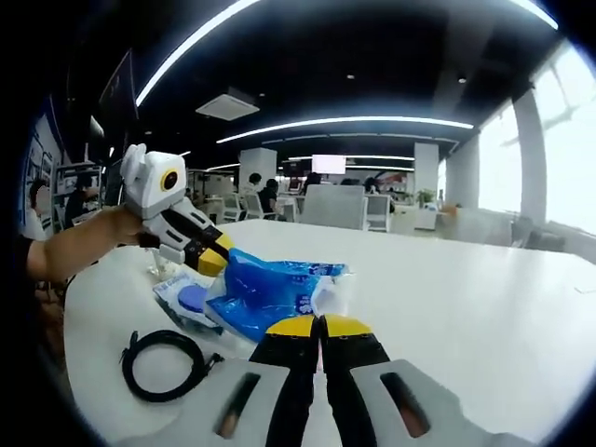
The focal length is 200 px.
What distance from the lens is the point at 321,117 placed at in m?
4.003

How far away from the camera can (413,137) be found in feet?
15.342

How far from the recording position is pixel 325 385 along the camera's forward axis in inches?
6.50

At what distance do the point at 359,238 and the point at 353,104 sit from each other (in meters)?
3.599

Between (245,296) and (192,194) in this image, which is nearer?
(245,296)

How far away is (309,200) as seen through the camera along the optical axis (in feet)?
5.012

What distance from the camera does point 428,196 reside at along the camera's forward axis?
10.694ft

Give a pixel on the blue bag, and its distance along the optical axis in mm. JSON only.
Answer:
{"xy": [265, 296], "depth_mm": 156}

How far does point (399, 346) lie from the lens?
22.1 centimetres

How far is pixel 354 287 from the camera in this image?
40.9 centimetres

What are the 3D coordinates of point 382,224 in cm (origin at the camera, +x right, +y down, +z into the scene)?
(90.0, -2.9, 267.3)

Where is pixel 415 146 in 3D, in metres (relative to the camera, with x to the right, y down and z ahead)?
(2.847, -2.336, 4.926)

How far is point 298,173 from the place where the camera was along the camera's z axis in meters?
4.046

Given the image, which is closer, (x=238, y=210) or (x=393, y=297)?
(x=393, y=297)

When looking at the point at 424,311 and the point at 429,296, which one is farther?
the point at 429,296

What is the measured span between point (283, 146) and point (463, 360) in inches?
230.65

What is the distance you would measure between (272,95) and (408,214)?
321.1 cm

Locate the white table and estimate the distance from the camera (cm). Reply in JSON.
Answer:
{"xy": [466, 298], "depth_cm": 32.0}

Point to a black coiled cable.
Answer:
[161, 364]

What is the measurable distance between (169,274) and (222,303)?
0.990 feet
